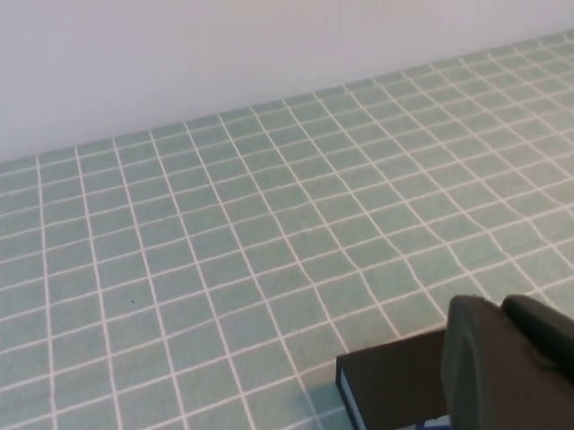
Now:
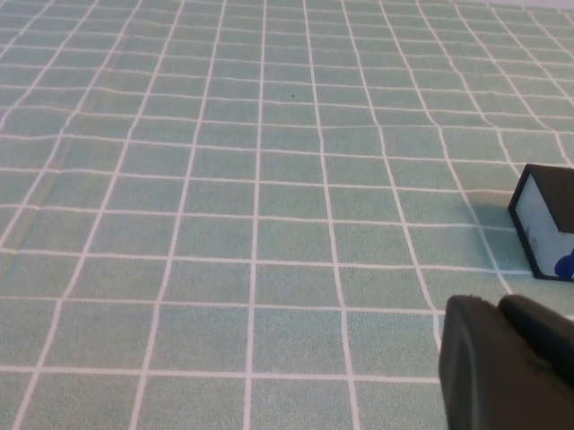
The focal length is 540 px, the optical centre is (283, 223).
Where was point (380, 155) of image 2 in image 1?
[224, 354]
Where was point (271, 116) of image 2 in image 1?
[117, 338]
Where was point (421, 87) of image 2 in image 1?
[244, 245]
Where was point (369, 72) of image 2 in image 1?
[196, 240]
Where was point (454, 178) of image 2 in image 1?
[289, 360]
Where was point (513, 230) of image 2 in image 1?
[343, 408]
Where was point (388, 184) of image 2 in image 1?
[237, 391]
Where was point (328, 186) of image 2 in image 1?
[186, 417]
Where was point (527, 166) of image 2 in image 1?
[337, 358]
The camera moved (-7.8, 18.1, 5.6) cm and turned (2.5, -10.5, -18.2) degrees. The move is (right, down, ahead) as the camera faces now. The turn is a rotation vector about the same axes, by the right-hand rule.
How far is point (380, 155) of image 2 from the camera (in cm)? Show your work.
In image 1: (224, 354)
Lens distortion: small
Corrected for the turn = (224, 354) rotated by (-2.5, 10.5, 18.2) degrees = (280, 368)
Parallax in y = 368 - 155 = 213 px
Pixels from centre = 368 - 223 = 145 px
Depth = (focal length · move down - pixels from centre · move ahead) / parallax = (540 · 18.1 - 145 · 5.6) / 213 = (9774 - 812) / 213 = 8962 / 213 = 42.1 cm
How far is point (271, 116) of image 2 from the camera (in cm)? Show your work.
In image 1: (117, 338)
Lens distortion: small
Corrected for the turn = (117, 338) rotated by (-2.5, 10.5, 18.2) degrees = (188, 316)
Parallax in y = 316 - 116 = 200 px
Pixels from centre = 316 - 223 = 93 px
Depth = (focal length · move down - pixels from centre · move ahead) / parallax = (540 · 18.1 - 93 · 5.6) / 200 = (9774 - 520.8) / 200 = 9253.2 / 200 = 46.3 cm
